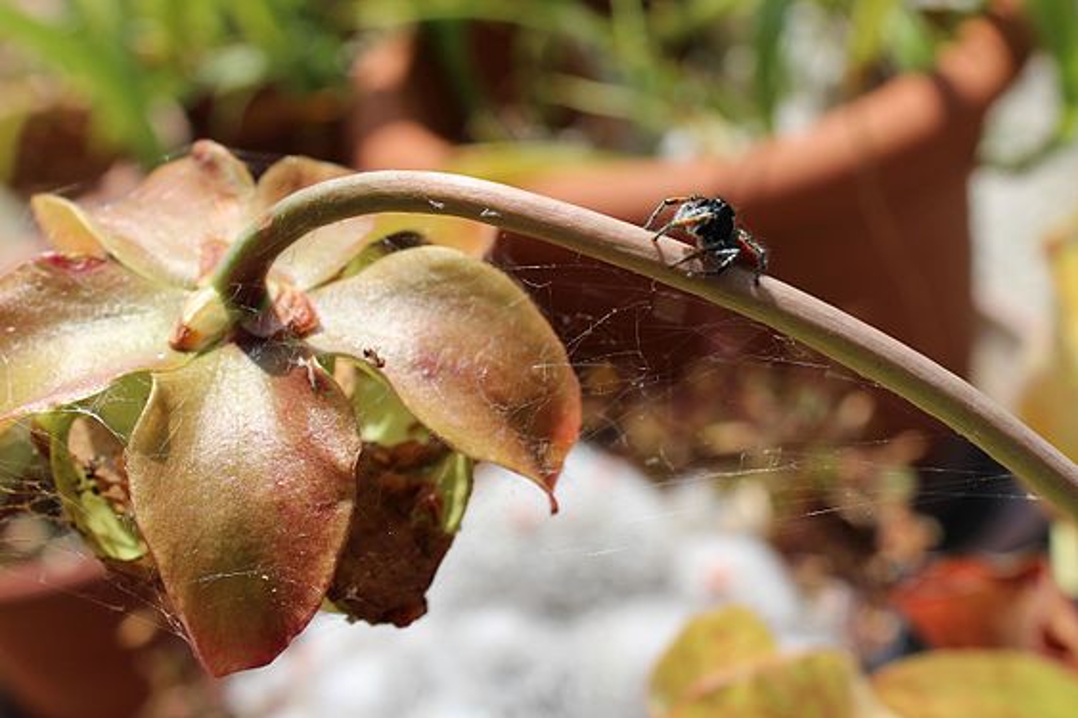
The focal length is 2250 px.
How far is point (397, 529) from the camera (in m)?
0.186
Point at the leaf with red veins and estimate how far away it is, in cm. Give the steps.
Location: (246, 496)
Edges: (238, 669), (253, 343)
Apparent span = √((253 − 238)² + (669 − 343)²) = 326 px
Real span ≈ 2.5 cm
Depth = focal length × real span / apparent span = 2250 × 2.5 / 326 = 17.3 cm
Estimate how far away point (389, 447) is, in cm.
19.1
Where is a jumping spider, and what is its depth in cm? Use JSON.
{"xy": [711, 232], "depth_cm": 16.4}
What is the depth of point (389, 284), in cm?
18.5
